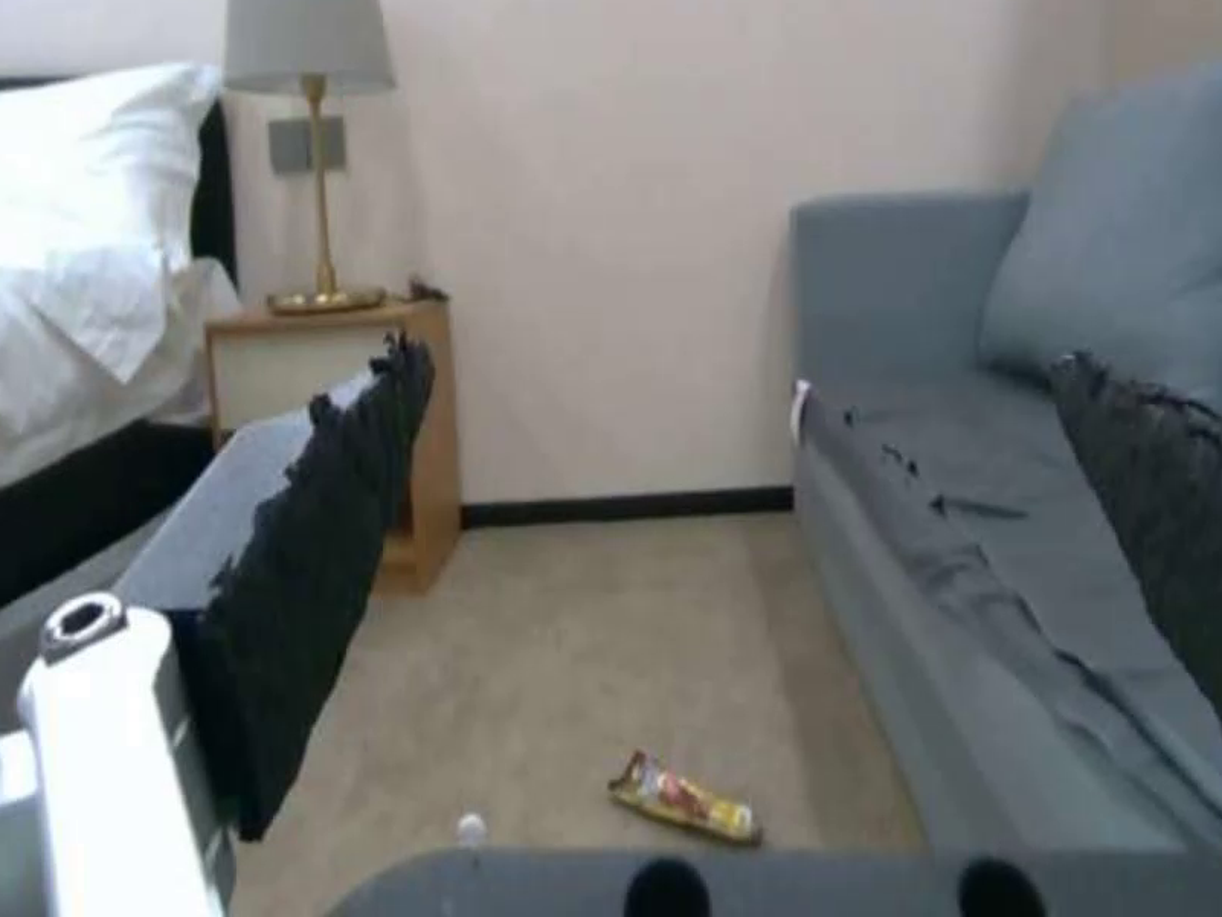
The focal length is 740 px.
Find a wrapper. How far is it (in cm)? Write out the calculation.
Pixel: (684, 800)
Opposite edges: (621, 772), (758, 843)
Apparent size = sqrt((758 - 621)^2 + (843 - 772)^2) = 154 px
Physical size ≈ 20.1 cm
Distance from the camera = focal length * physical size / apparent size = 740 * 20.1 / 154 = 96.6 cm
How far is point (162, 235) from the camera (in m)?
1.49
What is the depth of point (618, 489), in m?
1.84
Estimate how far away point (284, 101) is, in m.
1.72
